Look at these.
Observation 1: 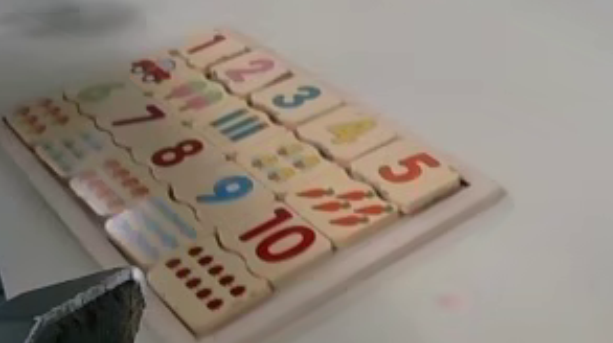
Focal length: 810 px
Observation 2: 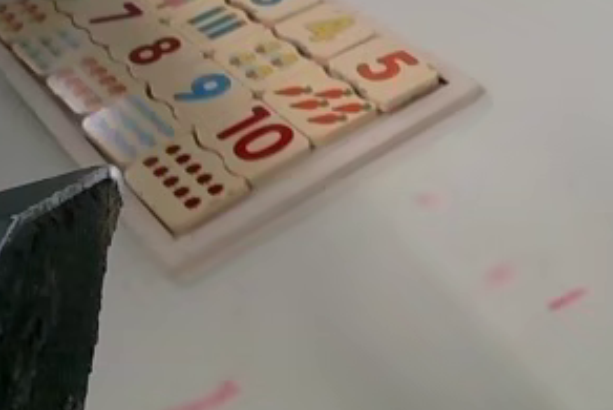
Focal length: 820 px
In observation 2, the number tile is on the left.
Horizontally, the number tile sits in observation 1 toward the left.
